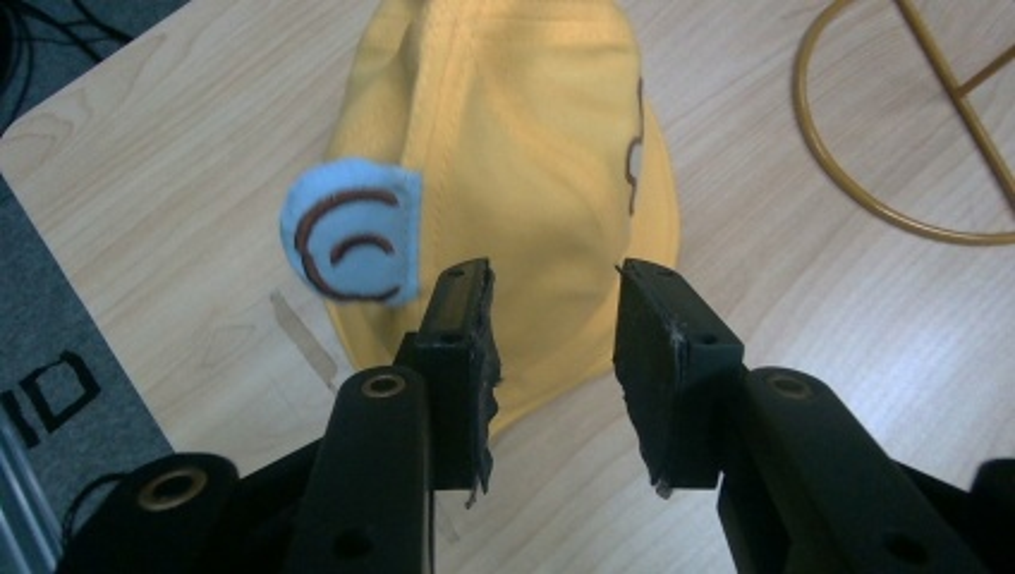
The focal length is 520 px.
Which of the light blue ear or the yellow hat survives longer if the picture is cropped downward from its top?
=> the light blue ear
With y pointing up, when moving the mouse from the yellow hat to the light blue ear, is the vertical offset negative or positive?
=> negative
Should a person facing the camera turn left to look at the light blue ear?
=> no
